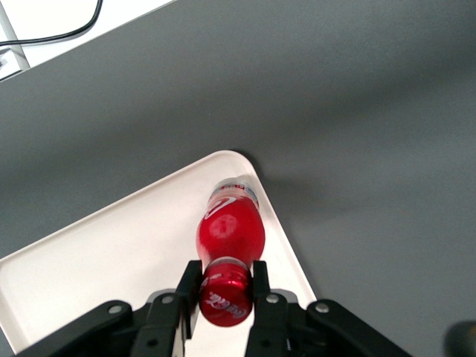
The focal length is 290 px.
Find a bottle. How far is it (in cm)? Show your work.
Position in the image: (230, 230)
Edge pixels: (197, 252), (262, 252)
Apparent span = 262 - 197 = 65 px
Physical span ≈ 4.2 cm
Distance = focal length * physical span / apparent span = 290 * 4.2 / 65 = 18.7 cm
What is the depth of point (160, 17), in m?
0.320
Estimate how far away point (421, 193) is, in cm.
31.7
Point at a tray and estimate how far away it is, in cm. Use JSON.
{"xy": [128, 252], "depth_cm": 34.2}
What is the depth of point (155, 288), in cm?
34.3
